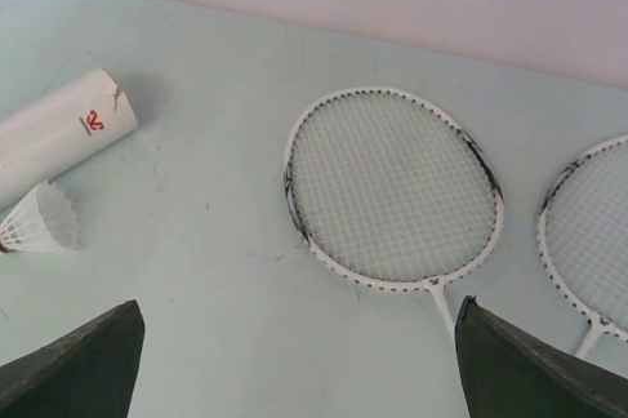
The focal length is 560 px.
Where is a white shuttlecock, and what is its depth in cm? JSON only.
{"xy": [38, 228], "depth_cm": 45.8}
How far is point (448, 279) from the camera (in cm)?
47.5
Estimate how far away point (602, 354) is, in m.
0.451
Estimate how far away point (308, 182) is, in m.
0.531
